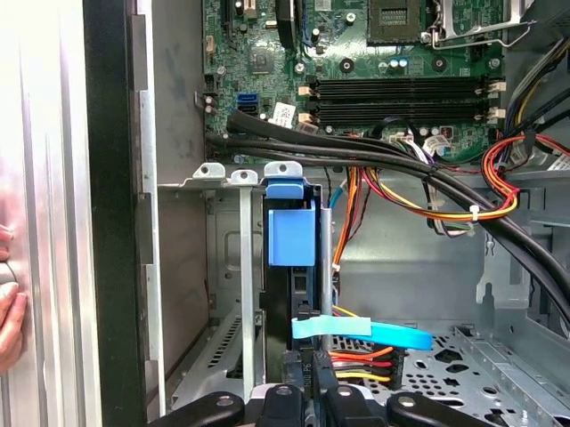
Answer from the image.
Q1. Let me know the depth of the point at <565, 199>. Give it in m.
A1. 0.214 meters

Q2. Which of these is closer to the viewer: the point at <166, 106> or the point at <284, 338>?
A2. the point at <284, 338>

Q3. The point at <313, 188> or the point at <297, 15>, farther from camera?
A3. the point at <297, 15>

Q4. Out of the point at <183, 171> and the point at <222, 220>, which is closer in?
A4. the point at <183, 171>

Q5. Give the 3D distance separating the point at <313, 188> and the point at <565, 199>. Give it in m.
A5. 0.165 meters

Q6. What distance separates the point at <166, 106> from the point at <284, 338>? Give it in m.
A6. 0.160 meters

